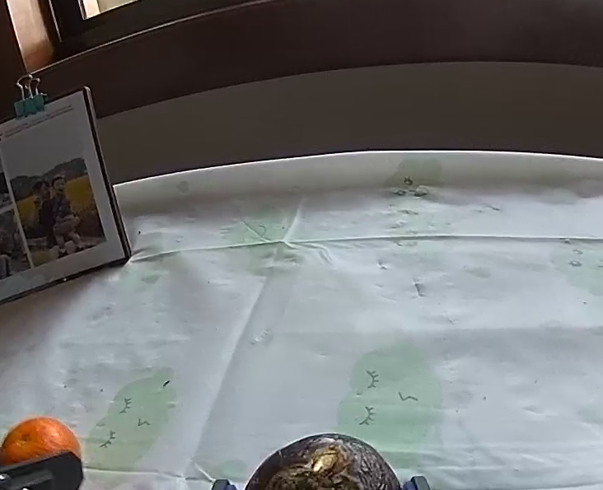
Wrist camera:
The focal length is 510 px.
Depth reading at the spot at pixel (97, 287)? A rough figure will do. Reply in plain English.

Roughly 0.35 metres.

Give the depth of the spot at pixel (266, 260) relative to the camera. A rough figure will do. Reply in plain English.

It's 0.33 metres away.

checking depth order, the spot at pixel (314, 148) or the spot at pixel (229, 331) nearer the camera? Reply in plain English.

That's the spot at pixel (229, 331).

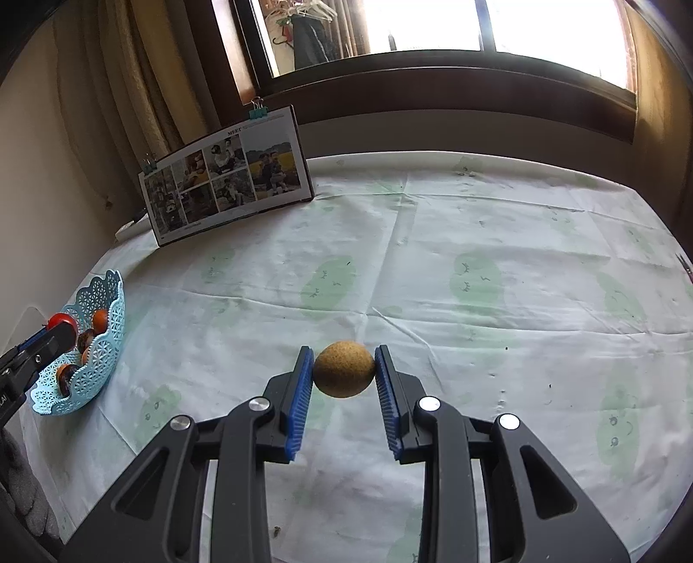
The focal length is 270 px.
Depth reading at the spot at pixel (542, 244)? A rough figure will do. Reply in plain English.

Roughly 0.20 metres.

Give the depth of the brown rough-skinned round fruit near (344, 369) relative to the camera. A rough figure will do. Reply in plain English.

It's 0.11 metres away.

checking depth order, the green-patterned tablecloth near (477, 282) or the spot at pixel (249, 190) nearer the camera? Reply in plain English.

That's the green-patterned tablecloth near (477, 282).

